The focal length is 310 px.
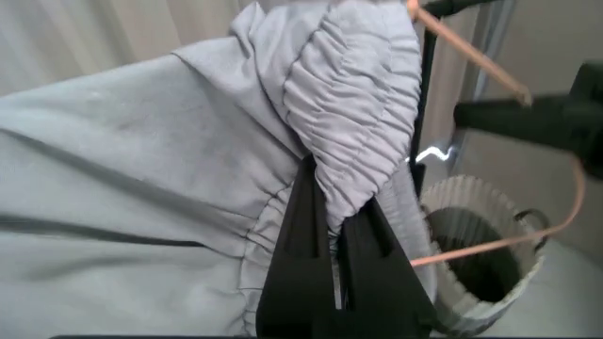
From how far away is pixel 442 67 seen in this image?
1.64m

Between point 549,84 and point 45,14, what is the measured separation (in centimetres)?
179.1

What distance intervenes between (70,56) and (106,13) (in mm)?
162

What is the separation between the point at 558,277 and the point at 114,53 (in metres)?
1.85

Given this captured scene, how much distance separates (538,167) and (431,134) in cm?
63.3

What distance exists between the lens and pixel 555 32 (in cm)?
118.5

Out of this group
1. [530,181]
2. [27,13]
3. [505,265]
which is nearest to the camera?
[27,13]

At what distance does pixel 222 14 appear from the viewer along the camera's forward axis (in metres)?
0.97

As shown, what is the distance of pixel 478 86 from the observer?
1.59 m

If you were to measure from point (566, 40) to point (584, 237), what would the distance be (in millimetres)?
846

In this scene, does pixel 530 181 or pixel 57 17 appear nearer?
pixel 57 17

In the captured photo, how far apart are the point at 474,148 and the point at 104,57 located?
174.1 cm

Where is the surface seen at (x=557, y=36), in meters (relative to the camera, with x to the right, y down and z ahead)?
(1.027, -0.543, 1.184)

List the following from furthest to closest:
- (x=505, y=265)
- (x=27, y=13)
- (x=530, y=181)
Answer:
(x=530, y=181)
(x=505, y=265)
(x=27, y=13)

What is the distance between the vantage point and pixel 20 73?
0.82 metres

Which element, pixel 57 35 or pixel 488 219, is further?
pixel 488 219

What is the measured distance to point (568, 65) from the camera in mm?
1187

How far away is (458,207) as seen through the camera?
123.4 centimetres

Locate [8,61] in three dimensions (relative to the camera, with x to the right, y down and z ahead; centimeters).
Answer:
(-78.0, -29.7, 79.6)

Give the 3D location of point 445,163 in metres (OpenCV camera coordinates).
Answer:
(0.935, -0.056, 1.940)

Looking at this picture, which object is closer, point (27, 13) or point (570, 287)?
point (27, 13)

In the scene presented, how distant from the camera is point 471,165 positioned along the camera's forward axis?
5.600 ft

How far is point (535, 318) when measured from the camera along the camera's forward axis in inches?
44.90
